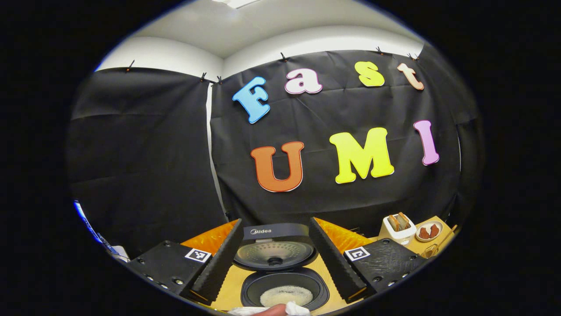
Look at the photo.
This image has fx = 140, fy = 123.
[INFO] farthest of the spot at (374,146) and the spot at (221,144): The spot at (221,144)
[INFO] the spot at (186,161) depth estimate: 72.1cm
[INFO] lens-to-spot at (198,222) distance: 67.5cm
